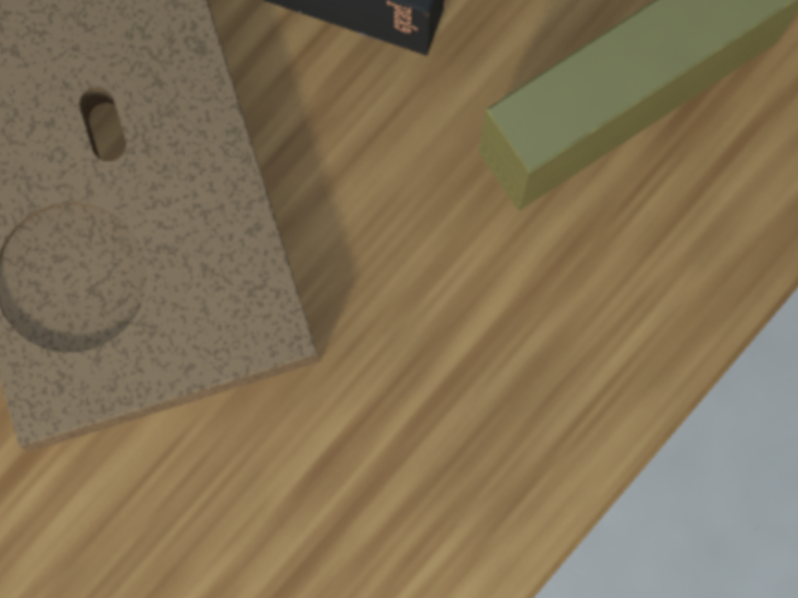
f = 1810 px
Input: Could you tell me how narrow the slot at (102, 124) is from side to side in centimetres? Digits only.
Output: 1.1
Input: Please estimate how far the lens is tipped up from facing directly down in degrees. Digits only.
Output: 10
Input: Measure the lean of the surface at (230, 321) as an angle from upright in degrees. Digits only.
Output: 90
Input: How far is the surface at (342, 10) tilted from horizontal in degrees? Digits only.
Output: 90
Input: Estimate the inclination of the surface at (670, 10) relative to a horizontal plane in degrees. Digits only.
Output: 0
